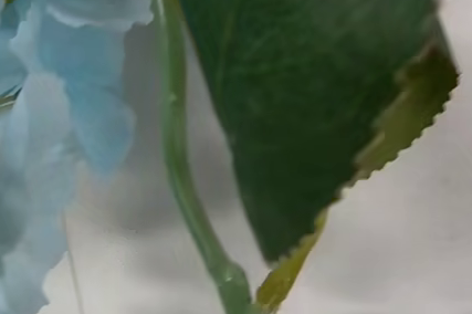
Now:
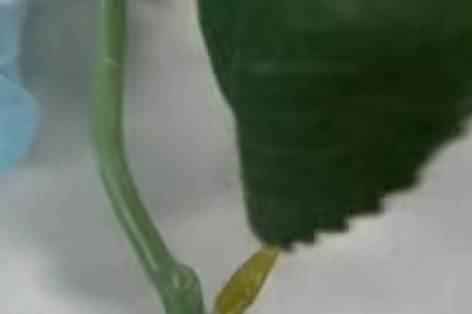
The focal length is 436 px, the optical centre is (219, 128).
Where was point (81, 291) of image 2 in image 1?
[166, 273]
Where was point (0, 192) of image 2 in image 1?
[91, 189]
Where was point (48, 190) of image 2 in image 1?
[134, 186]
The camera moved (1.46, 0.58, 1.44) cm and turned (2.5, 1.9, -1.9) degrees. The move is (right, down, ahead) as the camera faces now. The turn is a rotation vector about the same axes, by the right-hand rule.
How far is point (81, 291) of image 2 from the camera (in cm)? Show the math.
Same point in image 1: (166, 273)
Lens distortion: small
With the camera's turn undone = (166, 273) rotated by (-2.5, -1.9, 1.9) degrees = (145, 293)
Shift in x = 145 − 81 = 64 px
Pixels from centre = 145 − 219 = -74 px
Depth = (focal length × move right − pixels from centre × move ahead) / shift = (436 × 1.46 − (-74) × 1.44) / 64 = (636.56 − (-106.56)) / 64 = 743.12 / 64 = 11.6 cm
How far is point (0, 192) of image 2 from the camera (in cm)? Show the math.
Same point in image 1: (91, 189)
Lens distortion: small
With the camera's turn undone = (91, 189) rotated by (-2.5, -1.9, 1.9) degrees = (72, 205)
Shift in x = 72 − 0 = 72 px
Pixels from centre = 72 − 219 = -147 px
Depth = (focal length × move right − pixels from centre × move ahead) / shift = (436 × 1.46 − (-147) × 1.44) / 72 = (636.56 − (-211.68)) / 72 = 848.24 / 72 = 11.8 cm
